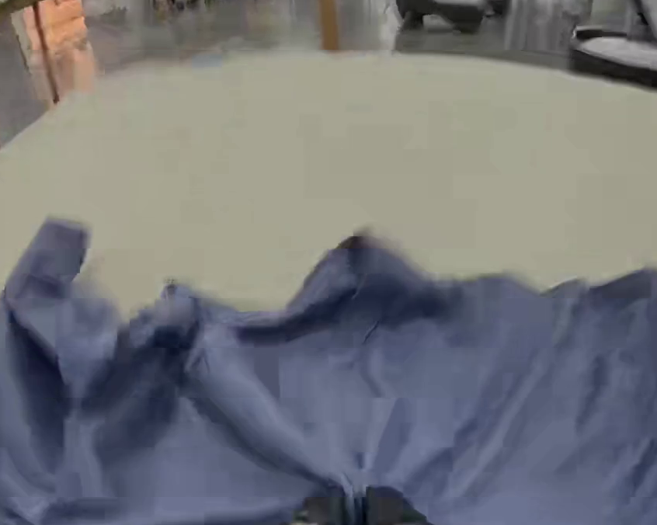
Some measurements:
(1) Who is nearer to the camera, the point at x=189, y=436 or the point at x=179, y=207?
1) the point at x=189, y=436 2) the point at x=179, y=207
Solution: 1
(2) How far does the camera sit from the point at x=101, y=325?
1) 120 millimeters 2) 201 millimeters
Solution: 2
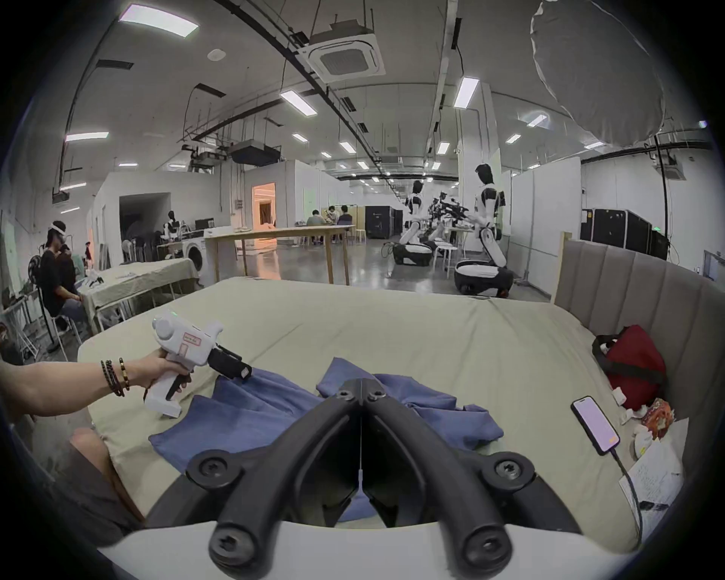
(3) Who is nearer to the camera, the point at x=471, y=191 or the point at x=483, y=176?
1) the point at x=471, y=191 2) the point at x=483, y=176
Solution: 2
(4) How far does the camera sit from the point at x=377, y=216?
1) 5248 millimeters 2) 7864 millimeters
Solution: 2
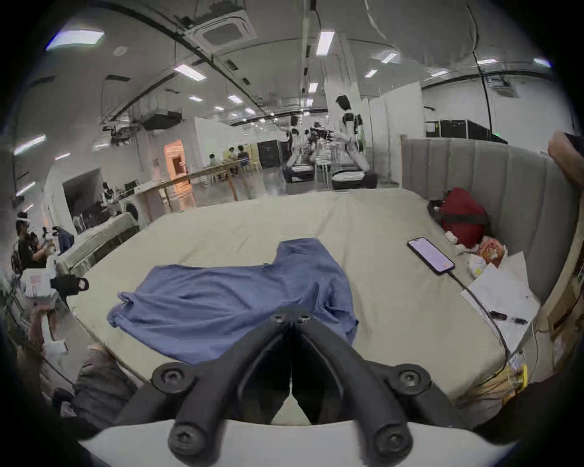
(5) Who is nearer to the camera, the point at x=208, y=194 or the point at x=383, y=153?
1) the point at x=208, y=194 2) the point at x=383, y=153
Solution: 2
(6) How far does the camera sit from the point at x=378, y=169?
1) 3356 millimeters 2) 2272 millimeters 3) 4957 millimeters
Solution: 1
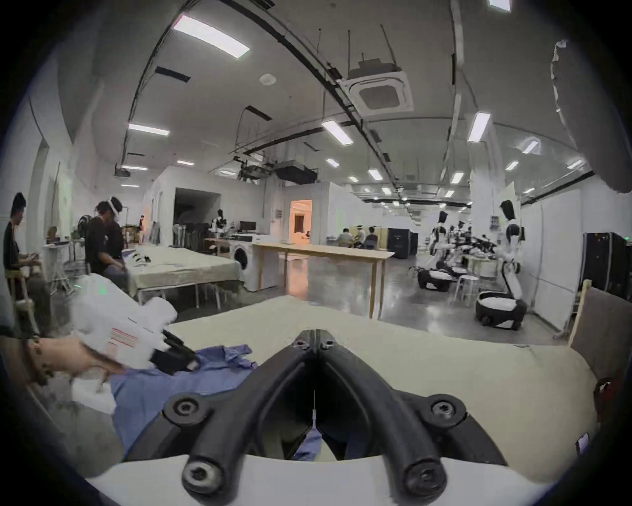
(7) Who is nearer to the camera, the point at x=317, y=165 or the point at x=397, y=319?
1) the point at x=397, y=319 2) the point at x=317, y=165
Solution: 1
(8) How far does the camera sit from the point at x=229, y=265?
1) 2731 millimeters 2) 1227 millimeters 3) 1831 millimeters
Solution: 3
